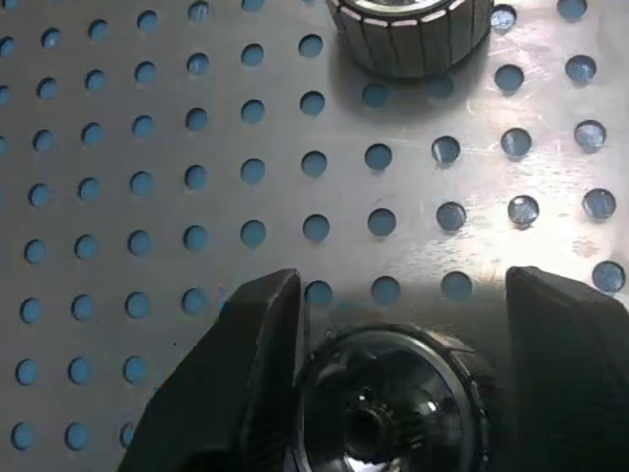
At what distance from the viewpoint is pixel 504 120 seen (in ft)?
0.36

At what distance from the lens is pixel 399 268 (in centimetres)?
11.1

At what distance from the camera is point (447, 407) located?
0.09 meters

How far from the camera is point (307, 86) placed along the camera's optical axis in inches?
4.94

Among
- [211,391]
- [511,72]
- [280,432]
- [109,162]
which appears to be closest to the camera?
[211,391]

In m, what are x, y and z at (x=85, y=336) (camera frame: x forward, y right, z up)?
(0.129, -0.055, -0.025)

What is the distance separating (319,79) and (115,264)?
67 mm

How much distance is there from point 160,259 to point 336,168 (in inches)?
1.86

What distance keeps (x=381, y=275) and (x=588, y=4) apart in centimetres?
7.5

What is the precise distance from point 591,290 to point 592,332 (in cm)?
2.1

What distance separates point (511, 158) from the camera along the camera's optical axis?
109 millimetres

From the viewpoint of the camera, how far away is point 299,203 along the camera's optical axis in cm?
12.0

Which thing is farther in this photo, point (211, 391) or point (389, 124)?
point (389, 124)

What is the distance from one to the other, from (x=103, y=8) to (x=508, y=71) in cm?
11.0

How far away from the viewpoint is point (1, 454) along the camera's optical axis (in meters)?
0.13

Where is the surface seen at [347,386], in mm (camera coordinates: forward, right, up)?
(94, 6, -27)

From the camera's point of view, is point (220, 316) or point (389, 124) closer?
point (220, 316)

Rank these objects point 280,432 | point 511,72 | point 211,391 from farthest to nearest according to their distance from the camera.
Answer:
point 511,72
point 280,432
point 211,391

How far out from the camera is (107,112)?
0.14 meters

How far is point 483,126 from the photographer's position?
0.11 meters

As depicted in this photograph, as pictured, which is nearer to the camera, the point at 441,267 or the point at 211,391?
the point at 211,391

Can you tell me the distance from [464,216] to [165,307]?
7.1cm

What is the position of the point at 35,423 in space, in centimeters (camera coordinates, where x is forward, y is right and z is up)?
(12.9, -6.7, -4.5)
